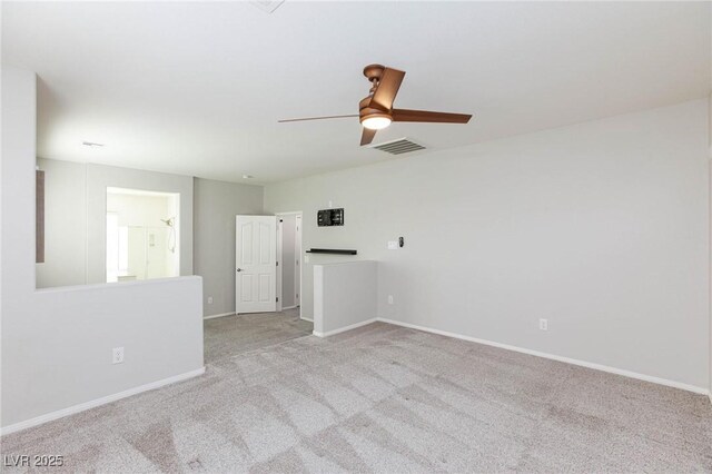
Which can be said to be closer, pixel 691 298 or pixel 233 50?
pixel 233 50

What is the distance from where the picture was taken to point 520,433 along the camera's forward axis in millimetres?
2348

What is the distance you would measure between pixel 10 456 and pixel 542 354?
4670 millimetres

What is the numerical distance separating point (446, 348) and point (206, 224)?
4.87 meters

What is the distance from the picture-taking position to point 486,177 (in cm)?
423

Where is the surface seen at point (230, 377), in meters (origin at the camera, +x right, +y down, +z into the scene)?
(-1.25, 1.41, 3.29)

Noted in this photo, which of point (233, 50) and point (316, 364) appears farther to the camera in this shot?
point (316, 364)

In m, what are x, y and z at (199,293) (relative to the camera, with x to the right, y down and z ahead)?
(-1.64, 0.59, 3.44)

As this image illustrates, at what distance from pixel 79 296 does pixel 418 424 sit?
2.87m

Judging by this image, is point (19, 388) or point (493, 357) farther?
point (493, 357)

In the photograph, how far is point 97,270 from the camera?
5027 millimetres

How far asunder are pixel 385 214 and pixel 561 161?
2.50 m

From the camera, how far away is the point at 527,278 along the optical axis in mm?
3908

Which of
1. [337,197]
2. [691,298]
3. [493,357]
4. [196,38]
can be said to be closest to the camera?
[196,38]

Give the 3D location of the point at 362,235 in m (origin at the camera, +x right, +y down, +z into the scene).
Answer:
(0.11, -0.03, 5.65)

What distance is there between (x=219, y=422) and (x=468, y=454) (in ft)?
5.91

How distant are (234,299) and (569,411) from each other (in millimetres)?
5782

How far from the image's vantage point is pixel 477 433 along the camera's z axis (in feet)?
7.70

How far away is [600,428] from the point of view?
94.5 inches

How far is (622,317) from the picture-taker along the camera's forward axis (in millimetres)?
3299

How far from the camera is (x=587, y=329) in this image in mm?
3492

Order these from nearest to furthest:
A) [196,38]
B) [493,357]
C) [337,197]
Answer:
[196,38], [493,357], [337,197]

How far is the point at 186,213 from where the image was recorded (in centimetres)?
591
